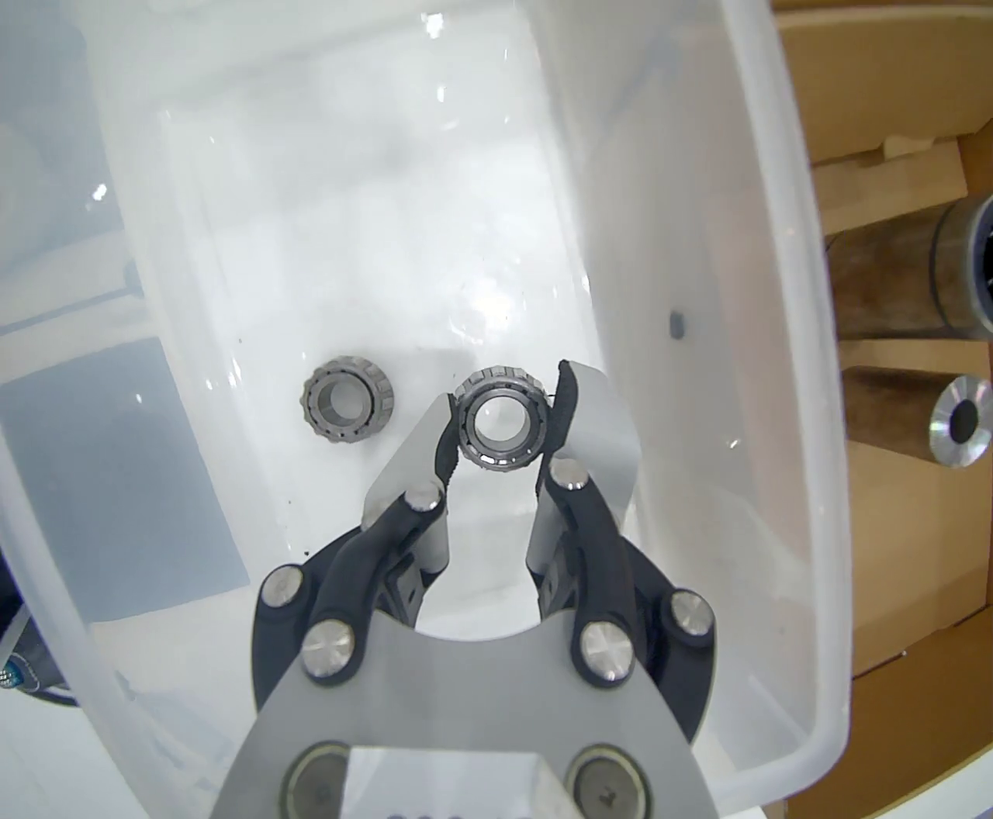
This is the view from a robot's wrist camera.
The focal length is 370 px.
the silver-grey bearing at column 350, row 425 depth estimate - 6 in.
